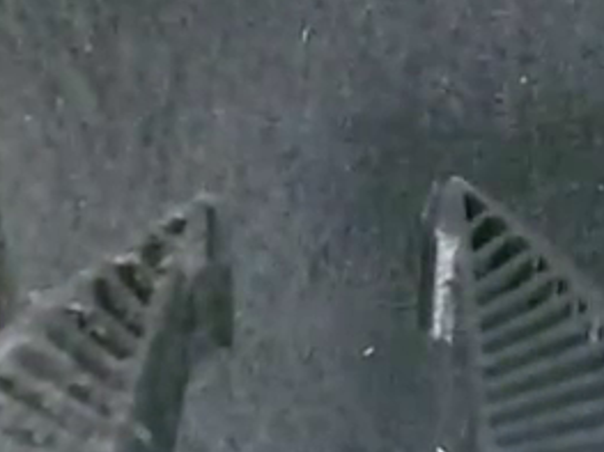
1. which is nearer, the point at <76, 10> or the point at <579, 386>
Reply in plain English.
The point at <579, 386> is closest.
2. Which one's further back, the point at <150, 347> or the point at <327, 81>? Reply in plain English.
The point at <327, 81> is farther.
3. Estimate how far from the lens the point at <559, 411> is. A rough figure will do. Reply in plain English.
Maybe 10cm.
